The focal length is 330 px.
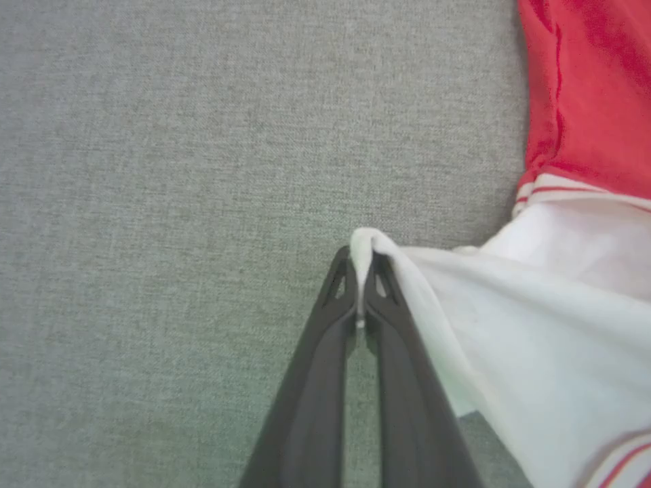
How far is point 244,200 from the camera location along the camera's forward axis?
124 mm

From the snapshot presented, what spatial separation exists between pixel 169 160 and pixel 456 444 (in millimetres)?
130

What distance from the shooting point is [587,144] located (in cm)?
11.0

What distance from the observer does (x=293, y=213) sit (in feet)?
0.40

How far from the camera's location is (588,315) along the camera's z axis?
100 millimetres

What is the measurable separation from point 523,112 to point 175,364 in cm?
15.7

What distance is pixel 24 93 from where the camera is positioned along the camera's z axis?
14.3 cm

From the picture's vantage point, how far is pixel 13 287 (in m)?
0.13

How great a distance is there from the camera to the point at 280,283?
4.68 inches

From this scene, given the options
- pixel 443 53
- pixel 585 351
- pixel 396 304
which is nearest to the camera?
pixel 396 304

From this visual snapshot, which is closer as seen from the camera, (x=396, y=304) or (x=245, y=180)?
(x=396, y=304)

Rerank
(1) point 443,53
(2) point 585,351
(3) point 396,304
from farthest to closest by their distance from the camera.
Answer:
(1) point 443,53 > (2) point 585,351 > (3) point 396,304

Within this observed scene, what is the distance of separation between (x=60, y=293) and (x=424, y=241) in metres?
0.13

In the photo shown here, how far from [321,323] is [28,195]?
0.443 ft

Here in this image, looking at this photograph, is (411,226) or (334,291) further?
(411,226)

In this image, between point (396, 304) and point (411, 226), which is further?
point (411, 226)

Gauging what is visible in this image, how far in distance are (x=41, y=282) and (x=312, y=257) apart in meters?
0.10

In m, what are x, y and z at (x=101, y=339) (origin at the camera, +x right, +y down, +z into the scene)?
(-0.080, 0.034, 0.122)

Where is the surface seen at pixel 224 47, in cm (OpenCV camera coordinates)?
(-4.2, -8.2, 13.6)

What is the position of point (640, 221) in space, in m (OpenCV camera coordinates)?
(0.109, -0.008, 0.104)

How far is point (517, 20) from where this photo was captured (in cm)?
12.5

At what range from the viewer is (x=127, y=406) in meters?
0.12

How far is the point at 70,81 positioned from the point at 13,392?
125 mm
